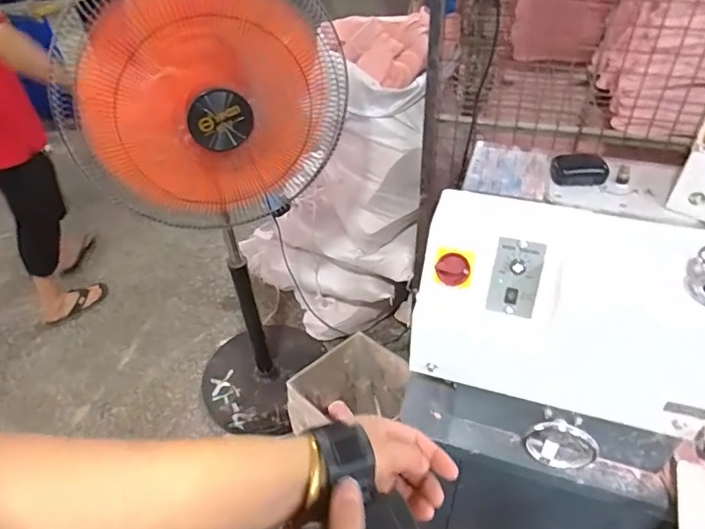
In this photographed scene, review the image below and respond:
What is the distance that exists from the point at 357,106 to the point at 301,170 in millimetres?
297

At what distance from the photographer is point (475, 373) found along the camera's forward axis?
0.74 metres

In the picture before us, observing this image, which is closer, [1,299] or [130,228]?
[1,299]

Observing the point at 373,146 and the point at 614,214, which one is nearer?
the point at 614,214

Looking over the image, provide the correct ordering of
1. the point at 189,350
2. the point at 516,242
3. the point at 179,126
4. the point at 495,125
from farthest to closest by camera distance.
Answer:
the point at 189,350, the point at 495,125, the point at 179,126, the point at 516,242

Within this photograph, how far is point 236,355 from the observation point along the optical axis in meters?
1.68

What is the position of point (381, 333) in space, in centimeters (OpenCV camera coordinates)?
(10.4, 24.9, 185.6)

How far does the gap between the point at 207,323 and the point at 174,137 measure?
1.13 m

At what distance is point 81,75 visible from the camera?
818 millimetres

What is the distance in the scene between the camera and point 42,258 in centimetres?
173.5

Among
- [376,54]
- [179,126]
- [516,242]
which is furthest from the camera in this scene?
[376,54]

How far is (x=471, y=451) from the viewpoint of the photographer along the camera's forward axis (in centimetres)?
79.1

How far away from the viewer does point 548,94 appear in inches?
49.00

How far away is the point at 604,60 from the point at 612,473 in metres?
0.91

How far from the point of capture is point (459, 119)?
42.65 inches

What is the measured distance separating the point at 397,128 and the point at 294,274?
0.60 m

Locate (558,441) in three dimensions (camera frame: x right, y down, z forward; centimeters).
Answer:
(29.1, 25.0, 72.2)

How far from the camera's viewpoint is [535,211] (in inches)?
27.83

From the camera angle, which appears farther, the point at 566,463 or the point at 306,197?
the point at 306,197

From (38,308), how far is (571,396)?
1.90 meters

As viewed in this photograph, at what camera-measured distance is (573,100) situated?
121.2cm

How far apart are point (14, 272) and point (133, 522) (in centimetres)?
209.6

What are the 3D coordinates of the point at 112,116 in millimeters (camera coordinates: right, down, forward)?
(-401, -246, 857)
